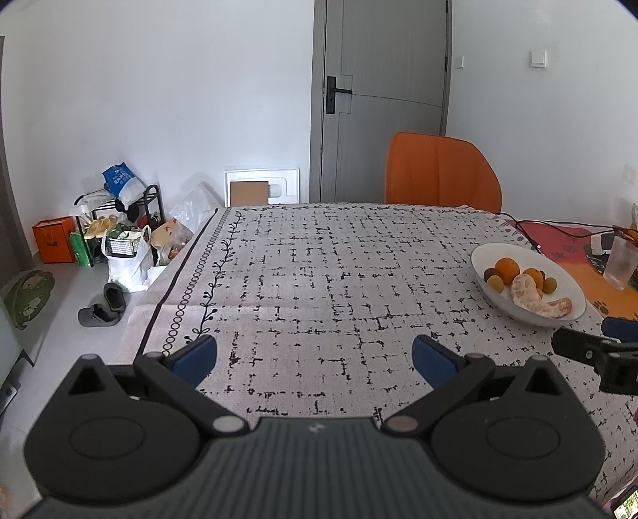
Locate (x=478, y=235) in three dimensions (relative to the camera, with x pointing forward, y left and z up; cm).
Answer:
(54.4, -33.2, 6.4)

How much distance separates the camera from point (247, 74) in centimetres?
143.3

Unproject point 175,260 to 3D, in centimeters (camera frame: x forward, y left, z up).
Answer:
(43.9, 22.7, 0.9)

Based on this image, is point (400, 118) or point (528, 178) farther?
point (400, 118)

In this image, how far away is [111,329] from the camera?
4.110 feet

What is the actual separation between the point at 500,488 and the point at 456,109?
6.472 ft

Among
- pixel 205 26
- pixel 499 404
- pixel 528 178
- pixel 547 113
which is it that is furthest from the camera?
pixel 205 26

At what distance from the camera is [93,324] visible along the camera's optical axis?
1.24m

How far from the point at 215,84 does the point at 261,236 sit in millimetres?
1470

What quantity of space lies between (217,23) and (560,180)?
6.301ft

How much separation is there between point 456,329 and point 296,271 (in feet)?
0.73

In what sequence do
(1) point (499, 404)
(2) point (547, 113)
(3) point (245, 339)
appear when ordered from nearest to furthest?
1. (1) point (499, 404)
2. (3) point (245, 339)
3. (2) point (547, 113)

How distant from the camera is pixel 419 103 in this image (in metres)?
1.59

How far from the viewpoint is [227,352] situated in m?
0.28

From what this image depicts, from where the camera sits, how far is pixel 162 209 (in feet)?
5.89

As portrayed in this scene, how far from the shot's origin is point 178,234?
164.6 cm

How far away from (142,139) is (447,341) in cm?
198.3

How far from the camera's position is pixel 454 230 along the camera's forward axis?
1.813 feet

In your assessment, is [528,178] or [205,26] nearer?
[528,178]

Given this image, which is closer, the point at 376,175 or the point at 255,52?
the point at 255,52

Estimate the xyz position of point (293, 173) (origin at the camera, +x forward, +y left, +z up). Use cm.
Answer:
(176.5, 14.2, 57.4)

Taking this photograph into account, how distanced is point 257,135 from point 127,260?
1061 millimetres

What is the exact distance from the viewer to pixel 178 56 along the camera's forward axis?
1.30 m
